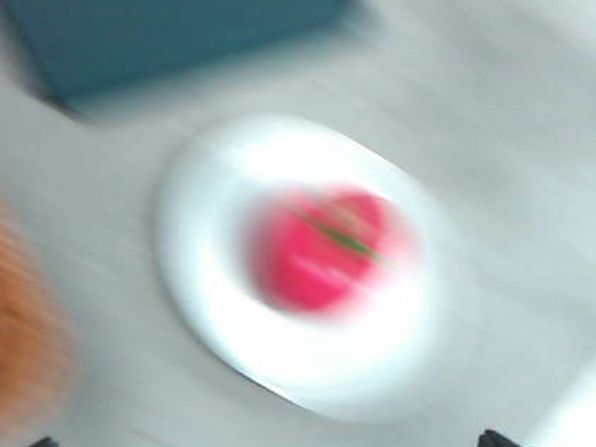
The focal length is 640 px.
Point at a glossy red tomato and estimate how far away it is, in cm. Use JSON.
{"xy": [319, 248], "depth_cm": 36.2}
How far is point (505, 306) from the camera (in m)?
0.458
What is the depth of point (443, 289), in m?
0.421
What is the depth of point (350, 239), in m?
0.371
